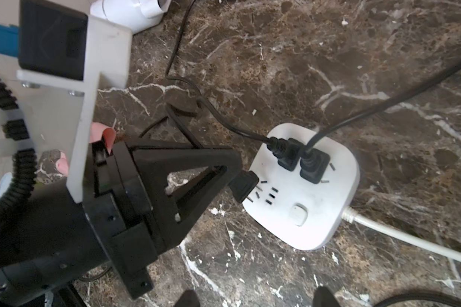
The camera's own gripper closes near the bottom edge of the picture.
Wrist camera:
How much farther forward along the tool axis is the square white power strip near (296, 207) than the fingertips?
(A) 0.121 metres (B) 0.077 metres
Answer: (A)
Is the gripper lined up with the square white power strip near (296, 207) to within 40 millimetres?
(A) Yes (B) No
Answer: (B)
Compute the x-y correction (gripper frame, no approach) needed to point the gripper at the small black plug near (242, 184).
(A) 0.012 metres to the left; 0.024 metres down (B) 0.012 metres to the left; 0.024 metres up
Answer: (A)
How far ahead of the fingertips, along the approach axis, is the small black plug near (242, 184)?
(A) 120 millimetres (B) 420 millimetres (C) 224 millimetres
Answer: (A)
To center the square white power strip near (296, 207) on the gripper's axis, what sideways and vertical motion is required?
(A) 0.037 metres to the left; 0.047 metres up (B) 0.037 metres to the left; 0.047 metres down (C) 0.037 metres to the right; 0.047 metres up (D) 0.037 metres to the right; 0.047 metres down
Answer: (D)
